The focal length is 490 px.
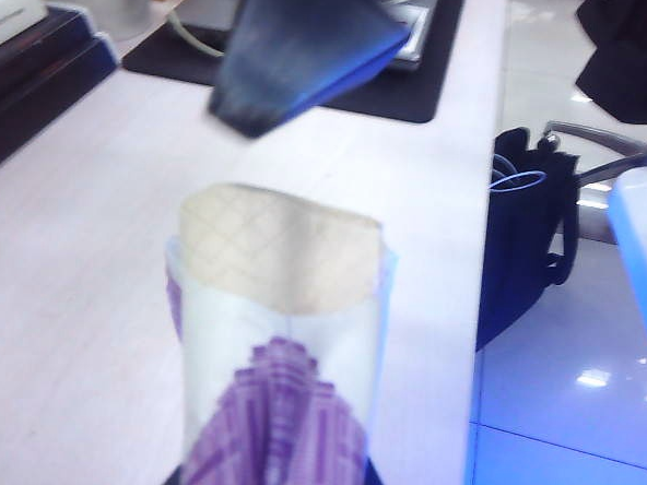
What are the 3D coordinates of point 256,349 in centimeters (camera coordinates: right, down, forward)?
(-1.1, 1.8, 8.4)

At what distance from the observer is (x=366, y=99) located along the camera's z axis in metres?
0.389

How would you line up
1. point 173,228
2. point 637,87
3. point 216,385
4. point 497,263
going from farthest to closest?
point 637,87 → point 497,263 → point 173,228 → point 216,385

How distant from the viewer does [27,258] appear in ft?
0.917

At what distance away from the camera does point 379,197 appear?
12.51 inches

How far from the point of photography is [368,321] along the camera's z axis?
0.098 m

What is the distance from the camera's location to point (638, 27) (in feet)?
3.382

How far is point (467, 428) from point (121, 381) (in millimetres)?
156

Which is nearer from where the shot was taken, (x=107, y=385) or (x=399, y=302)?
(x=107, y=385)

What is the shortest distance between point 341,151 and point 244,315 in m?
0.275

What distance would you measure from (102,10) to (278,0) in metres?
0.396

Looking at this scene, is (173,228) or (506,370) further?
(506,370)

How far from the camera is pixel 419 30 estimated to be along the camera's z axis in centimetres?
43.0

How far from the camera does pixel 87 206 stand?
12.14 inches

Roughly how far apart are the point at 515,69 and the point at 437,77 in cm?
183.8

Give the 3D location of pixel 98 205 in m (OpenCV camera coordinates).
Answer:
(-0.139, -0.023, 0.309)

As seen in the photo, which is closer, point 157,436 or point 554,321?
point 157,436

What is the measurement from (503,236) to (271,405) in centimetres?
86.4

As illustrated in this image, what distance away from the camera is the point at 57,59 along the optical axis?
37.3 centimetres

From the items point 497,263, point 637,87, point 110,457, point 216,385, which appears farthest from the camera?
point 637,87

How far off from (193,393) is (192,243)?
3.0 centimetres

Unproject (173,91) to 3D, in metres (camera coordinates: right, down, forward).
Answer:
(-0.121, -0.122, 0.402)

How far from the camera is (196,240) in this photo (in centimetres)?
9.6
